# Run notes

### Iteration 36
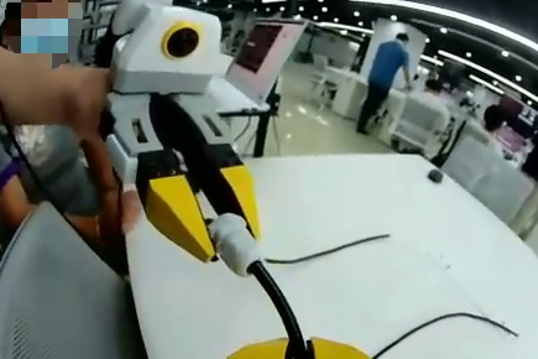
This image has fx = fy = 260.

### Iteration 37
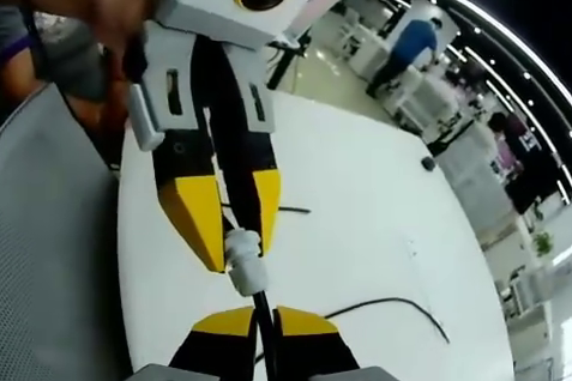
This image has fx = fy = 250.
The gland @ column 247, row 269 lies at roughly 0.12 metres from the camera.
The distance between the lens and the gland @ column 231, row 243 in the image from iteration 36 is 0.12 metres.
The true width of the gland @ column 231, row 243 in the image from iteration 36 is 0.02 metres.
